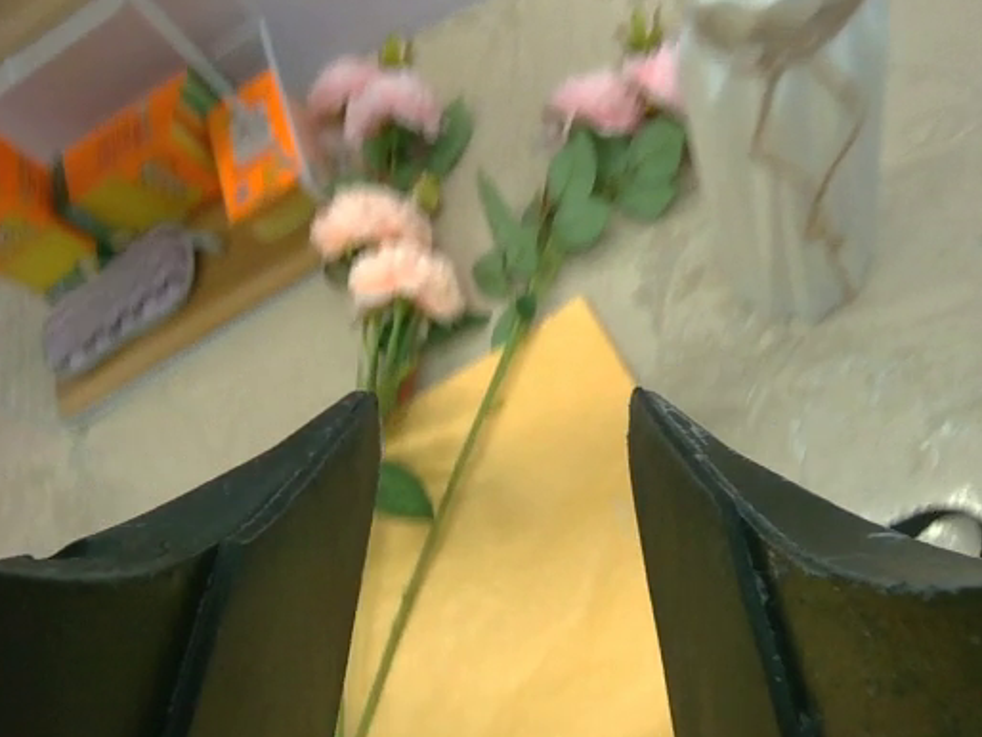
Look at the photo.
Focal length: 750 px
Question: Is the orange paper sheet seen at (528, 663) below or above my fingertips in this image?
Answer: below

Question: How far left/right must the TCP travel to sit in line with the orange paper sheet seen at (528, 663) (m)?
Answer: 0.012 m to the right

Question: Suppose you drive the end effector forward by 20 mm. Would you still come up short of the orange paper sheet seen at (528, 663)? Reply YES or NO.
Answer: YES

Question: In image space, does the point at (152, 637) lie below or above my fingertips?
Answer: below

